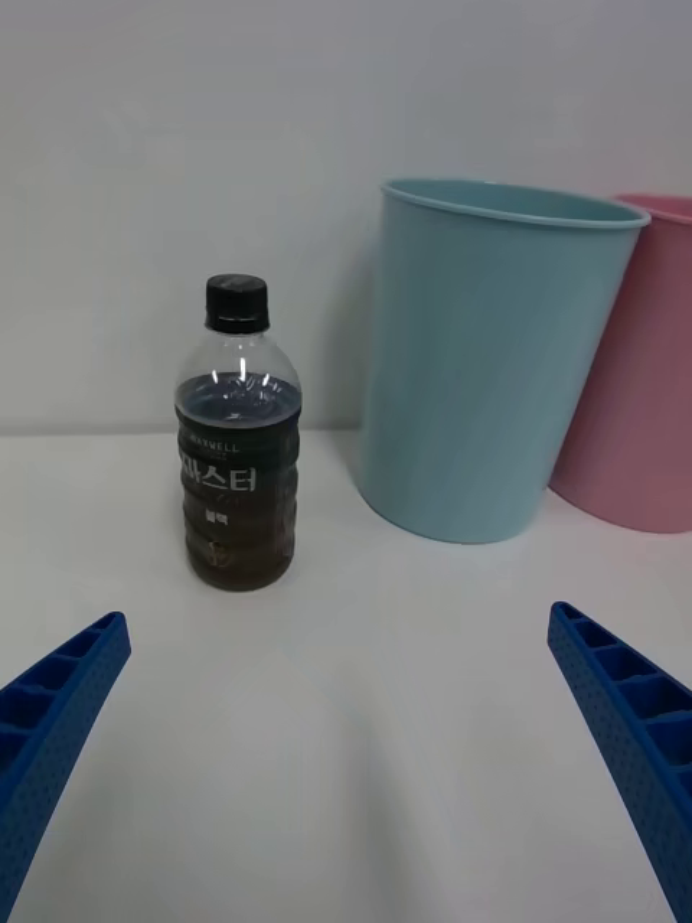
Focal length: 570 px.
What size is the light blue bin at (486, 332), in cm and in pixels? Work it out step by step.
True size ≈ 27.0 cm
Edges: (486, 541), (518, 186)
Apparent size = √((518 - 486)² + (541 - 186)²) = 356 px
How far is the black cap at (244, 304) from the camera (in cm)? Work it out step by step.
True size ≈ 2.9 cm
Edges: (206, 304), (267, 304)
Apparent size = 267 - 206 = 61 px
Depth = focal length · true size / apparent size = 570 · 2.9 / 61 = 27.1 cm
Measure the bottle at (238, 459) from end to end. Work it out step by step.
True size ≈ 18.1 cm
Edges: (238, 276), (238, 589)
Apparent size = 589 - 276 = 313 px
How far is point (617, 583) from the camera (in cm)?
38.9
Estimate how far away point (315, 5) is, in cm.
36.9
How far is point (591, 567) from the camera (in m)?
0.403
